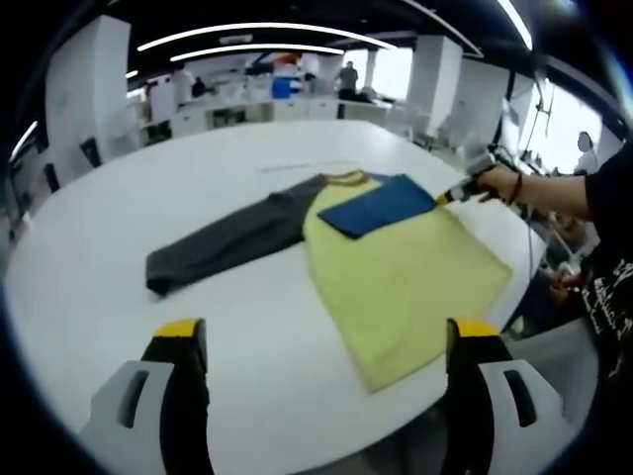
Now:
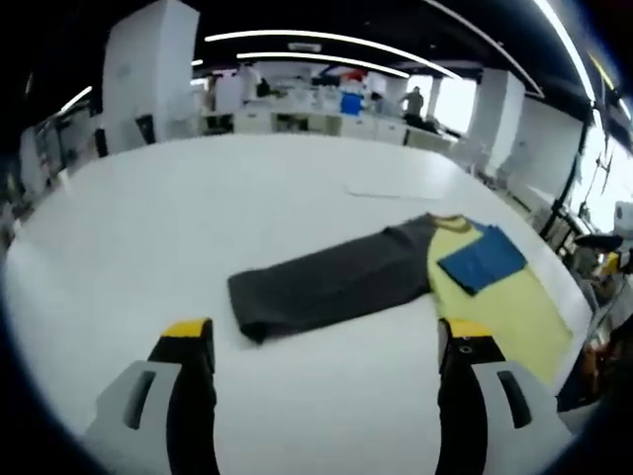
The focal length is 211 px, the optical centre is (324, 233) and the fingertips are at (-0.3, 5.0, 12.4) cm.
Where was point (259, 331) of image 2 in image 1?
[161, 286]
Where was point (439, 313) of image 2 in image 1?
[310, 257]
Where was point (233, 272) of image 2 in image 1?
[154, 251]
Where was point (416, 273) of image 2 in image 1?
[291, 226]
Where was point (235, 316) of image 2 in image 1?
[146, 280]
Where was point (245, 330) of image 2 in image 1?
[151, 288]
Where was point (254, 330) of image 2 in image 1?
[157, 286]
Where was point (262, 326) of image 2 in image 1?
[162, 282]
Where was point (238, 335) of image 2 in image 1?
[151, 294]
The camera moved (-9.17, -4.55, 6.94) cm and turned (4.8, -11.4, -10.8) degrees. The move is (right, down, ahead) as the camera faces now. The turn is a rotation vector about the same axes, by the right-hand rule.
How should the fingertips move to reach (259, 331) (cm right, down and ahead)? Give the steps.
Match in image 1: (161, 286)
Lens distortion: too large to triangulate
Depth by eye ≈ 18.6 cm
Right of the camera ≈ -6.5 cm
Down from the camera ≈ 9.7 cm
Offset = (right, down, depth) − fingertips = (-6.5, 9.7, 18.6) − (-0.3, 5.0, 12.4) = (-6.2, 4.7, 6.2) cm
Would closing now pinch that exact spot? no
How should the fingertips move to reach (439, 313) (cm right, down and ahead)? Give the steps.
Match in image 1: (310, 257)
Lens distortion: too large to triangulate
Depth by eye ≈ 23.5 cm
Right of the camera ≈ 15.3 cm
Down from the camera ≈ 10.6 cm
Offset = (right, down, depth) − fingertips = (15.3, 10.6, 23.5) − (-0.3, 5.0, 12.4) = (15.6, 5.6, 11.1) cm
Would closing now pinch that exact spot? no
